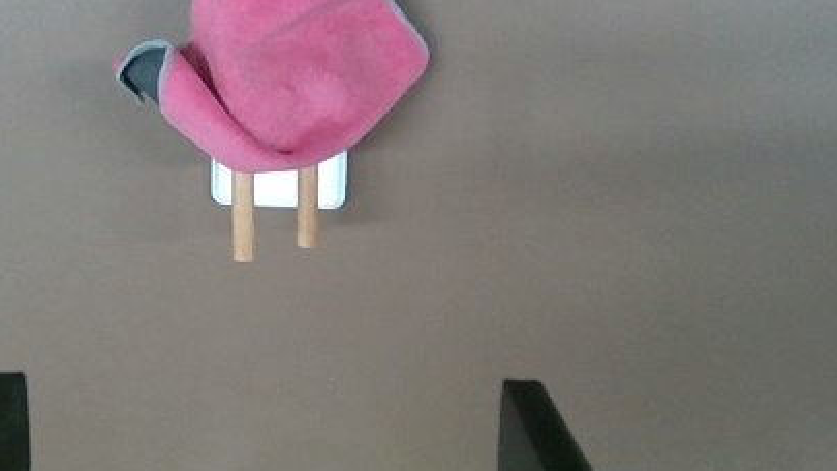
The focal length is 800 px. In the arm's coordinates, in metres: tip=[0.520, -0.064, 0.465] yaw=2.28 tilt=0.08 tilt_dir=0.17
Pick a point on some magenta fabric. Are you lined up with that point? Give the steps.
Magenta fabric: at (298, 56)
Where the gripper would land: (322, 133)
Gap right in the image ≈ -0.015 m
Gap up in the image ≈ 0.051 m
Image right, in the arm's axes = (cos(yaw), sin(yaw)) = (cos(2.28), sin(2.28)) = (-0.651, 0.759)
Image up, in the arm's axes = (-sin(yaw), cos(yaw)) = (-0.759, -0.651)
Move = gap right × image right + gap up × image up = -0.015 × (-0.651, 0.759) + 0.051 × (-0.759, -0.651) = (-0.029, -0.045) m
Target = tip + move = (0.520, -0.064) + (-0.029, -0.045) = (0.491, -0.109) m
Length of the move = √((-0.029)² + (-0.045)²) = 0.054 m
Lined up (within 0.02 m)? 0.054 ≥ 0.02, so no
